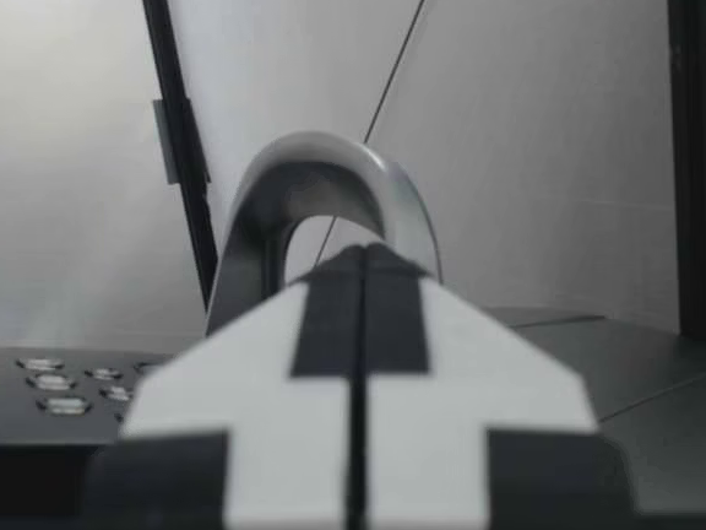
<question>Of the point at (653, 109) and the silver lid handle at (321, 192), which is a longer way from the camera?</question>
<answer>The point at (653, 109)</answer>
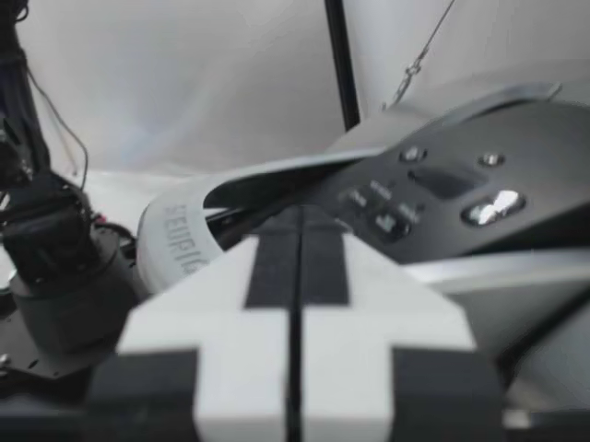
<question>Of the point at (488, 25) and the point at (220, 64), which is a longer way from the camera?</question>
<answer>The point at (220, 64)</answer>
